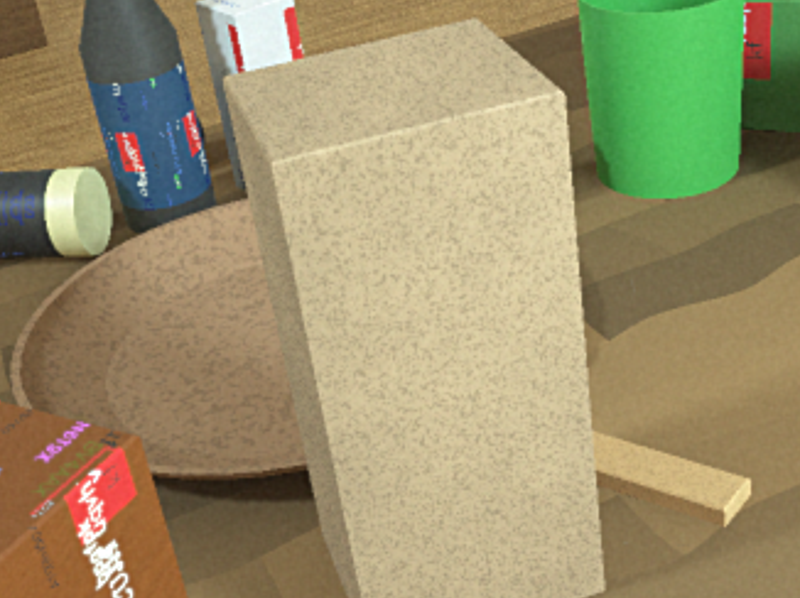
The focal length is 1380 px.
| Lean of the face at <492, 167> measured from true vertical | 0 degrees |
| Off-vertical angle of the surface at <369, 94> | 90 degrees |
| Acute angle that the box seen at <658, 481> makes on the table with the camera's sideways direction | 37 degrees |
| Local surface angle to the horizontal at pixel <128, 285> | 28 degrees |
